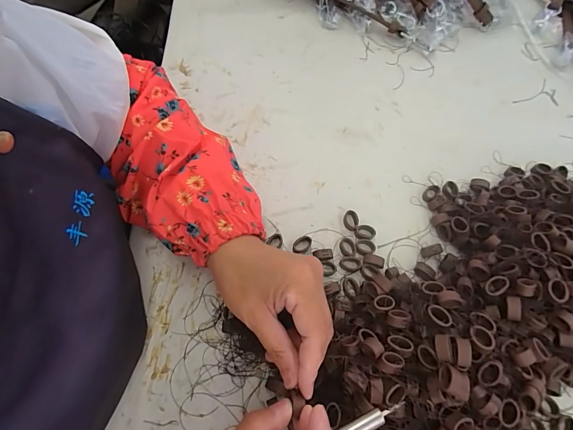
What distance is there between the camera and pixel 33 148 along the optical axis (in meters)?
0.204

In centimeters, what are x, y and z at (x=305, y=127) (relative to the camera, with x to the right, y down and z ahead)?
(2.3, -10.8, 42.3)

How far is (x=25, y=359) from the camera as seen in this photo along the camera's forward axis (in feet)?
0.656

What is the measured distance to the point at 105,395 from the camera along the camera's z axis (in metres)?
0.259

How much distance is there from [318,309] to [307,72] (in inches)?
13.24

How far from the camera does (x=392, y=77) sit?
0.458 m

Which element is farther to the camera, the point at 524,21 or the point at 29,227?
the point at 524,21

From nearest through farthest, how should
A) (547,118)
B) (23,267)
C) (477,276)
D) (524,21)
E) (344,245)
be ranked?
1. (23,267)
2. (477,276)
3. (344,245)
4. (547,118)
5. (524,21)

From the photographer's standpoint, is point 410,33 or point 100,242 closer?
point 100,242

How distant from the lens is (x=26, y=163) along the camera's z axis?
7.93 inches

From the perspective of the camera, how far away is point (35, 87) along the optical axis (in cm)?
20.3

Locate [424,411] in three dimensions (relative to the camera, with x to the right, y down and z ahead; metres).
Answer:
(0.107, 0.153, 0.266)

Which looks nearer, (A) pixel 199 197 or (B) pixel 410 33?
(A) pixel 199 197

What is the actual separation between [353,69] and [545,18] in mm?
306

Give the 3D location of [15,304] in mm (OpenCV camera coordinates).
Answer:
(-152, 50, 191)

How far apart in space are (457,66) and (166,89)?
391 millimetres

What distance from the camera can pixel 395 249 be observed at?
36.6cm

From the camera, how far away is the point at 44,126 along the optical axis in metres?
0.206

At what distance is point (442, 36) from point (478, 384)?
445 millimetres

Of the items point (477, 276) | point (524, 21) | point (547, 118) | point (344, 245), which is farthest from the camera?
point (524, 21)

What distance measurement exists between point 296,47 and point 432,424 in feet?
1.484

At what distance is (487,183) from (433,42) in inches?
8.67

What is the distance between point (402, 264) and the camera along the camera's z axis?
0.359m
